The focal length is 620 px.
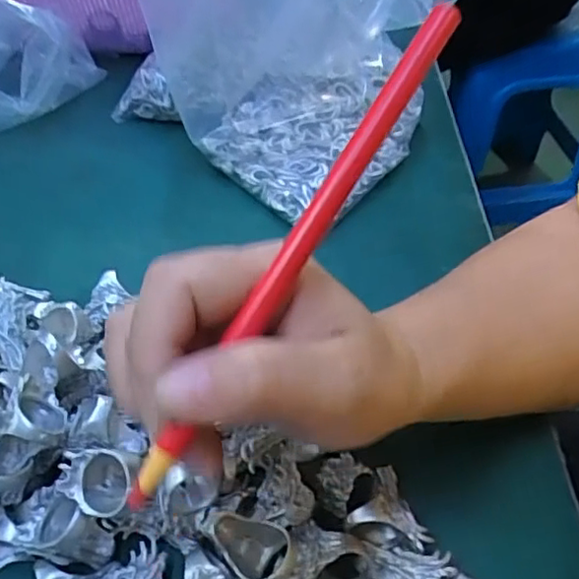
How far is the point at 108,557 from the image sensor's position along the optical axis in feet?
0.863

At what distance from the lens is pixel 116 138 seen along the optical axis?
0.477 meters

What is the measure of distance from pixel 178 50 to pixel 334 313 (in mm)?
341

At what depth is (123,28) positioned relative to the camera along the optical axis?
1.654ft

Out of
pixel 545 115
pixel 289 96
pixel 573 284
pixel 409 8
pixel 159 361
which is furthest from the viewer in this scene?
pixel 545 115

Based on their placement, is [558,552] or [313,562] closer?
[313,562]

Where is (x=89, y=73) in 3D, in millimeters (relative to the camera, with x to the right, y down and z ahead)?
(-165, -178, 501)

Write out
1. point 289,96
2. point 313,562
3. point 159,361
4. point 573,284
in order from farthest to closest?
point 289,96
point 573,284
point 313,562
point 159,361

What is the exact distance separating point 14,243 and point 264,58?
0.734 ft

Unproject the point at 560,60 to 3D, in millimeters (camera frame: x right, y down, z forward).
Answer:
(414, -350, 958)

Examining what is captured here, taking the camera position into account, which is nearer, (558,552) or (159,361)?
(159,361)

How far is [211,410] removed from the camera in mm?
168

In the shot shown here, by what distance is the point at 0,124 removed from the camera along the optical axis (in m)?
0.466

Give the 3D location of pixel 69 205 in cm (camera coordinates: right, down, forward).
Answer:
(-15.7, -6.0, 43.6)

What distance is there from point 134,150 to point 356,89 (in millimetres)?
172

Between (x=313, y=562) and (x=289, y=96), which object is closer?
(x=313, y=562)

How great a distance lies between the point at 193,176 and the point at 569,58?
2.517 feet

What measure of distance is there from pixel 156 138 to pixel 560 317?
321 millimetres

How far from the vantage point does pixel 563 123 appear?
4.410 ft

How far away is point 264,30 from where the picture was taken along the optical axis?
0.469 metres

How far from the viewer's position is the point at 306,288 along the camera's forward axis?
0.627ft

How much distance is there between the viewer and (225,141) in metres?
0.440

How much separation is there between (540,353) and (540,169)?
1272 millimetres
